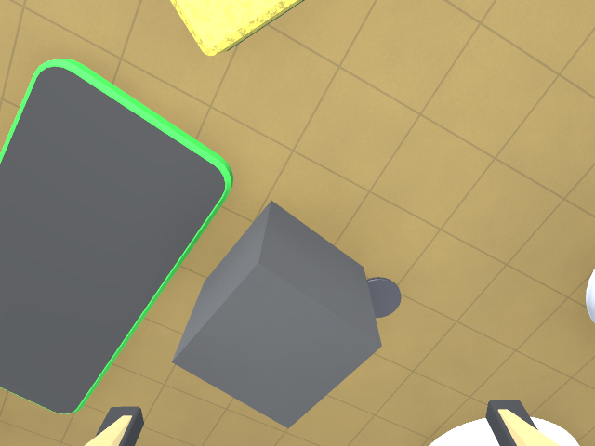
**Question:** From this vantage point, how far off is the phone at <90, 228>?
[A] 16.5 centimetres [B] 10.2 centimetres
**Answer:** A

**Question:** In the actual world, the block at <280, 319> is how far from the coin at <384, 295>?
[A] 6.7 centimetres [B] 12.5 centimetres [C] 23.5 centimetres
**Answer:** A

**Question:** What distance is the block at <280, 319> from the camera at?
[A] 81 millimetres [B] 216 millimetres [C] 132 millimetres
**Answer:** C

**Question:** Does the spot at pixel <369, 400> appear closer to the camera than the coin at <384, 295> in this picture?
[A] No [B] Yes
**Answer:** A

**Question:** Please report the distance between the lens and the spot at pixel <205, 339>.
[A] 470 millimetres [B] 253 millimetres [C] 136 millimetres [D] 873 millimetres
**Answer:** C

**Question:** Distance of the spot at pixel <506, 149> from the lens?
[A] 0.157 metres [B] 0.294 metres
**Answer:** A

